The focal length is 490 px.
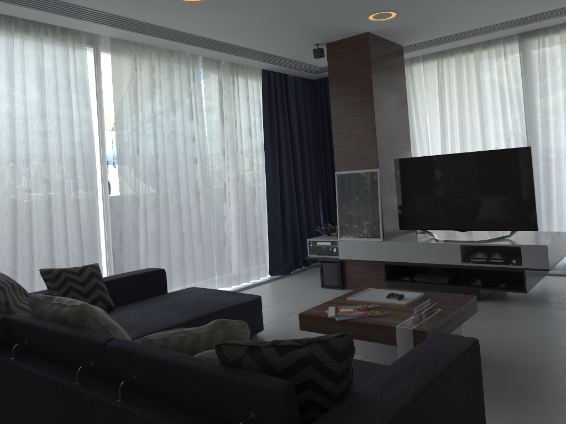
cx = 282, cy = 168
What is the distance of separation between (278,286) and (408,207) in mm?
1688

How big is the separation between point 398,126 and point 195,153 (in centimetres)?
214

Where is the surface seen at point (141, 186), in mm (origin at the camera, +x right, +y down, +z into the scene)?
(-1335, 169, 4617)

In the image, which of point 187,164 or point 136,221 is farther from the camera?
point 187,164

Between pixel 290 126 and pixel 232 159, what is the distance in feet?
3.89

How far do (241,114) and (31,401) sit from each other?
13.7ft

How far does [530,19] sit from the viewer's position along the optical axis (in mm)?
4737

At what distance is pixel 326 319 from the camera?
111 inches

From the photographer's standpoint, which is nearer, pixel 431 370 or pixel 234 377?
pixel 234 377

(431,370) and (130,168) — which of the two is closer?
(431,370)

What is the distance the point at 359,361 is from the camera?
2190 mm

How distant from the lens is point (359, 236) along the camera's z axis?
485cm

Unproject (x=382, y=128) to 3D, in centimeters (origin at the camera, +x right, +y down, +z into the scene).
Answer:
(99, -40, 486)

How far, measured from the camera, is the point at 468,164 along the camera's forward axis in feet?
14.3

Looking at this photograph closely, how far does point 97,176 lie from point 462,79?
4153mm

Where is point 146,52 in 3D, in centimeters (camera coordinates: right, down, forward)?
(-133, -114, 476)

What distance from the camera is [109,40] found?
466 centimetres

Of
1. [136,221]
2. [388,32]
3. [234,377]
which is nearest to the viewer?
[234,377]

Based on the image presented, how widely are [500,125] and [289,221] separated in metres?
2.76

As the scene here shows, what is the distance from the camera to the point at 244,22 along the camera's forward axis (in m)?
4.27

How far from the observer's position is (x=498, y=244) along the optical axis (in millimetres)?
4020

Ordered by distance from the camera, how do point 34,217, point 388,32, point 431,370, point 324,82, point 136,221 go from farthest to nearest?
point 324,82 > point 388,32 > point 136,221 > point 34,217 > point 431,370

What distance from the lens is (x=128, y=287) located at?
147 inches
